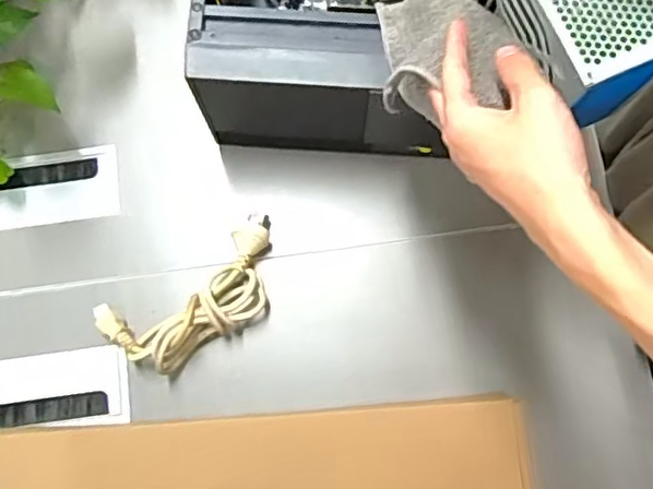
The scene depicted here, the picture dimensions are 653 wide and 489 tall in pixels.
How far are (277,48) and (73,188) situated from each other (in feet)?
0.991

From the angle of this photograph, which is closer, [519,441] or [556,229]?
[556,229]

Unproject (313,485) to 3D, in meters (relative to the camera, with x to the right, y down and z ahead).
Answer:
(-0.013, 0.248, 0.678)

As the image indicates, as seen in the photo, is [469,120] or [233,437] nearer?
[469,120]

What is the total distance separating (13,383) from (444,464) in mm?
457

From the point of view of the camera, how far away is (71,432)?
635 millimetres

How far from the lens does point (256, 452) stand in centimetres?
69.1

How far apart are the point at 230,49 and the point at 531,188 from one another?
30.6 cm

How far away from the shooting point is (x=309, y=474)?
26.98 inches

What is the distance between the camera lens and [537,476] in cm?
70.2

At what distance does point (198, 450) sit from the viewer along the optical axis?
673 mm

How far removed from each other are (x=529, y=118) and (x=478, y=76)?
0.080m

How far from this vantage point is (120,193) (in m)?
0.708

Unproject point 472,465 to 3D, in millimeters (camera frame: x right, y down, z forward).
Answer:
(156, 237, 705)

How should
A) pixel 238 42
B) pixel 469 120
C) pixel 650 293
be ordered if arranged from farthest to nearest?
pixel 238 42, pixel 469 120, pixel 650 293

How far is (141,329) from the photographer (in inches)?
26.48

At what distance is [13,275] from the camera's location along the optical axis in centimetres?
68.9

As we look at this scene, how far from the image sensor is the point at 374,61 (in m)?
0.549

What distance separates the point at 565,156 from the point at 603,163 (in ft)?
1.324

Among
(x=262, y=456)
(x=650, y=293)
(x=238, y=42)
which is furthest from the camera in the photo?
(x=262, y=456)

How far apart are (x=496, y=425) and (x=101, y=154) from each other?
1.740 ft

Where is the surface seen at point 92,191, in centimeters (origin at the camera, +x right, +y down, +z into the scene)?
(-25.4, -5.7, 71.1)
